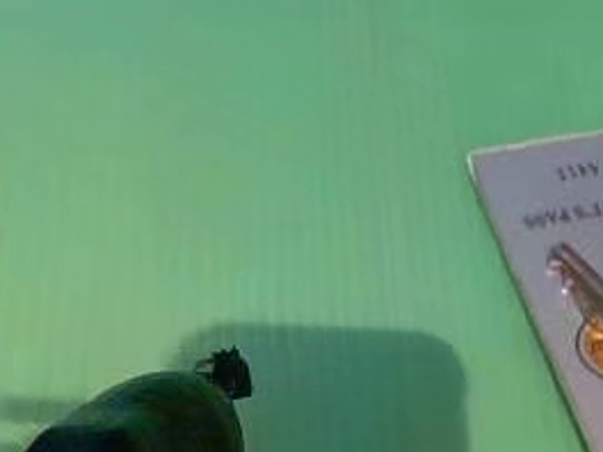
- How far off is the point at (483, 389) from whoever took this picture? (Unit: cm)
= 16.0
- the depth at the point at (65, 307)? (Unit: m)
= 0.168
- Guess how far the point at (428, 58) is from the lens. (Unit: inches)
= 8.0
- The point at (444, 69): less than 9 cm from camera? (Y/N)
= N
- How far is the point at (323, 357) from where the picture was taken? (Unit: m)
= 0.163
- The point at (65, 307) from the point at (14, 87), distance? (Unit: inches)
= 2.0
